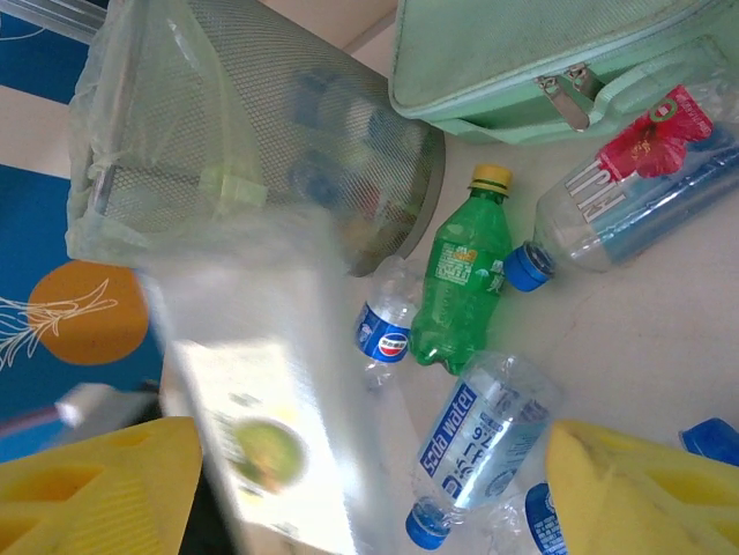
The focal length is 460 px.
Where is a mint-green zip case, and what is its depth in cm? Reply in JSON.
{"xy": [520, 72], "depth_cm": 26.9}
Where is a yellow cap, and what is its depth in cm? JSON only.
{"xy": [493, 178], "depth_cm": 33.9}
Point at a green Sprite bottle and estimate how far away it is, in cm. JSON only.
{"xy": [463, 282], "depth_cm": 33.2}
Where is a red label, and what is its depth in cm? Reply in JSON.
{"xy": [648, 149], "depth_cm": 23.8}
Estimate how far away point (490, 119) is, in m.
0.32
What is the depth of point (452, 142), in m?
0.44
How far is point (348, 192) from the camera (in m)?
0.38
